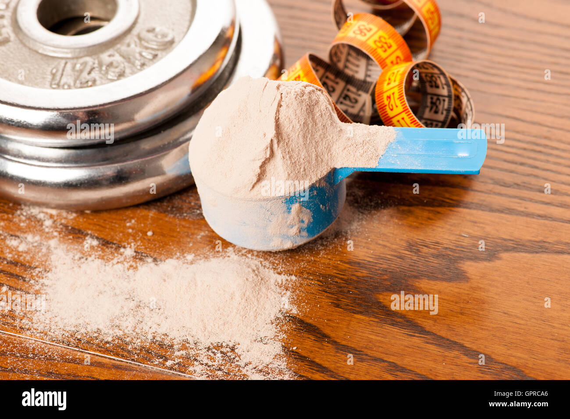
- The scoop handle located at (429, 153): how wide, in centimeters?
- 1.8 cm
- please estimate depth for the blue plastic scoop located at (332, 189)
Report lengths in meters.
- 0.354 m
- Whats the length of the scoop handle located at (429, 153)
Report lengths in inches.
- 2.5 in
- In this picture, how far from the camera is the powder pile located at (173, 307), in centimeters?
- 35.2 cm
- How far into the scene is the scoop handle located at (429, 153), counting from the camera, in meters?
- 0.351 m
